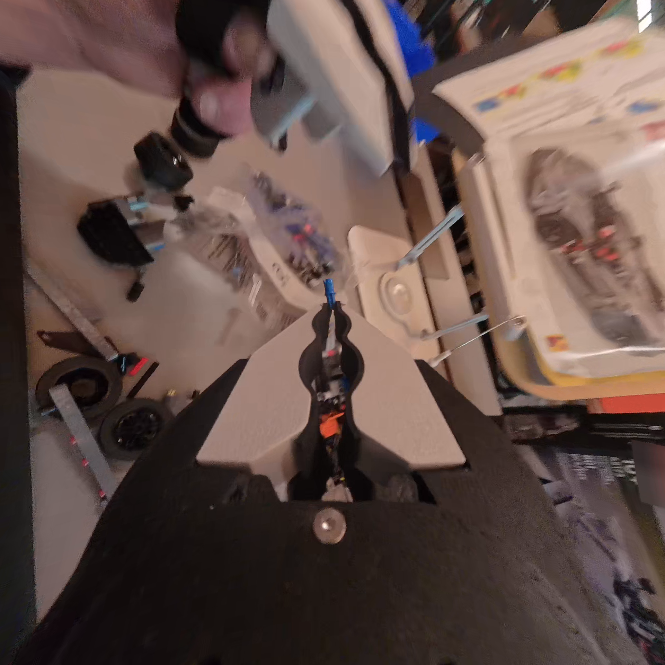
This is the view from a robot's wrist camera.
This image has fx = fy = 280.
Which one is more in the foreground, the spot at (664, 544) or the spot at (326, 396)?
spot at (326, 396)
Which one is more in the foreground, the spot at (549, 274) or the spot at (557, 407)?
spot at (549, 274)
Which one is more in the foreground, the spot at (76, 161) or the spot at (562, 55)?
spot at (76, 161)
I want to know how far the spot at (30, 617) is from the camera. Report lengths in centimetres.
15.1
